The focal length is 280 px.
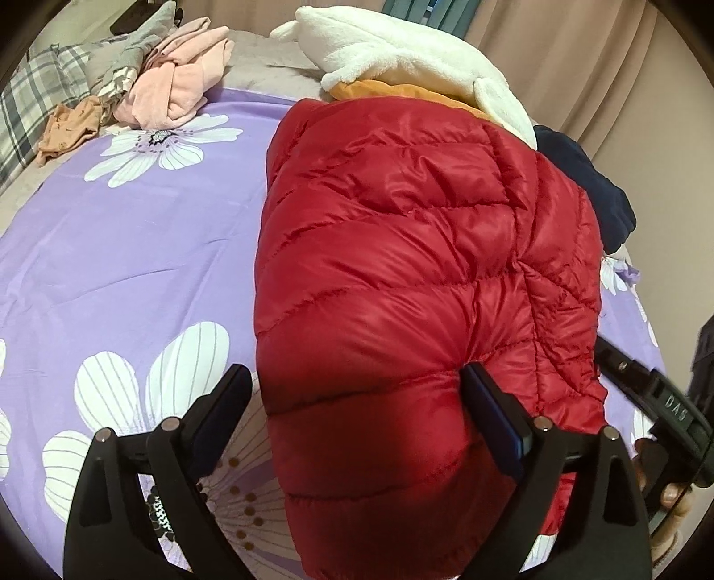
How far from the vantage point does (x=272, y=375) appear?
9.5 centimetres

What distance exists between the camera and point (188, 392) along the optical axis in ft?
0.462

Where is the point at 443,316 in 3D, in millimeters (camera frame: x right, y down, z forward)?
(31, 8, 94)

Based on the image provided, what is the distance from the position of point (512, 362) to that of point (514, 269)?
0.139 feet

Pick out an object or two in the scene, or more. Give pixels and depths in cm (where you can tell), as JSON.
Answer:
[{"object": "pink garment", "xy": [179, 85]}, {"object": "white fleece", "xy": [402, 54]}, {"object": "purple flowered bedspread", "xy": [125, 250], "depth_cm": 17.9}]

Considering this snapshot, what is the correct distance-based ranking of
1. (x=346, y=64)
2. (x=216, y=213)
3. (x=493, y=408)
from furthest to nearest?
(x=346, y=64), (x=216, y=213), (x=493, y=408)

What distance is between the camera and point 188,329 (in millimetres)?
165

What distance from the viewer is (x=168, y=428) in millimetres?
61

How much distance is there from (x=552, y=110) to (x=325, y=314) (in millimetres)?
1454

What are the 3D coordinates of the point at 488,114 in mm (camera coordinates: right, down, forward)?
(233, -315, 370)

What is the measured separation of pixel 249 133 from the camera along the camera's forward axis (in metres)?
0.339

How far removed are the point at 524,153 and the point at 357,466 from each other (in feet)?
0.548

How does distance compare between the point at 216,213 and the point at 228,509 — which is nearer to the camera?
the point at 228,509

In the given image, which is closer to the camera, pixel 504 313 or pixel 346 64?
pixel 504 313

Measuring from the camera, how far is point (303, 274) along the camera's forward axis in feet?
0.326

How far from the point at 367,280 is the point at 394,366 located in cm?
3.0

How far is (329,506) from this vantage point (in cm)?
7.3

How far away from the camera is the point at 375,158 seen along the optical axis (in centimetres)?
10.7
